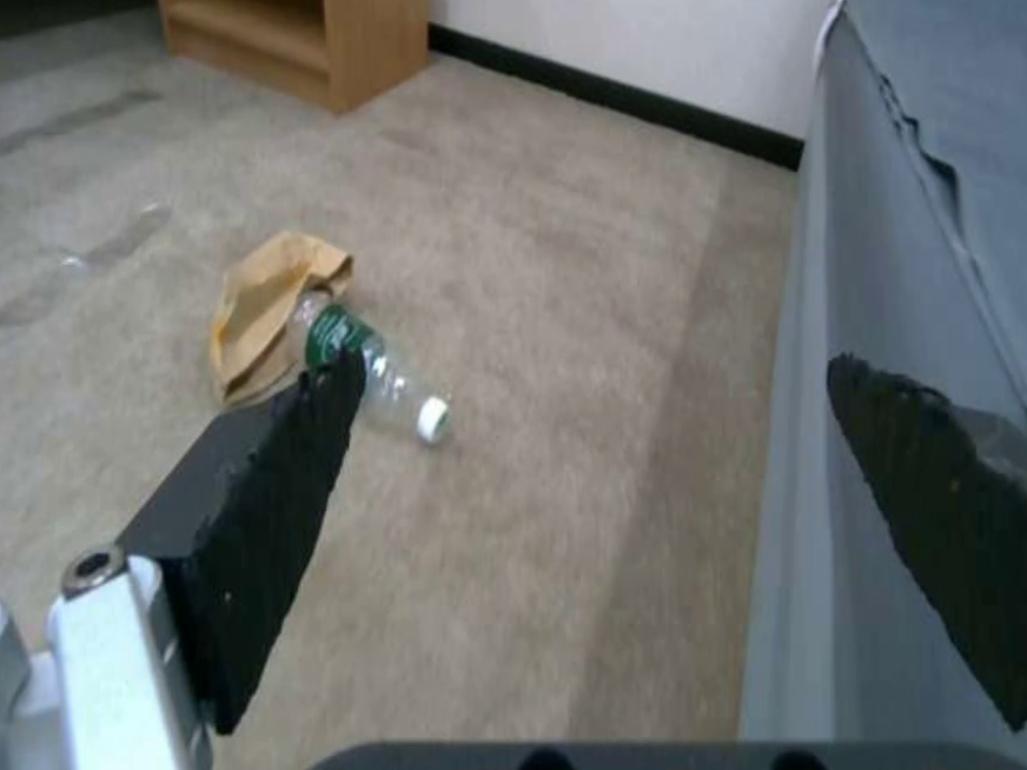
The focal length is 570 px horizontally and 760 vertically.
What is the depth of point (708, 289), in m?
0.839
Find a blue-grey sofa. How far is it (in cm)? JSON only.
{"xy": [929, 239], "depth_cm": 26.2}
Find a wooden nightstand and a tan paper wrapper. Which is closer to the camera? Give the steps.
Wooden nightstand: at (305, 5), depth ≈ 120.0 cm
Tan paper wrapper: at (264, 312), depth ≈ 58.7 cm
Compare the depths: 58.7 < 120.0
Closer: tan paper wrapper
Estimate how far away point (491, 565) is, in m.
0.493
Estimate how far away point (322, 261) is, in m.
0.638
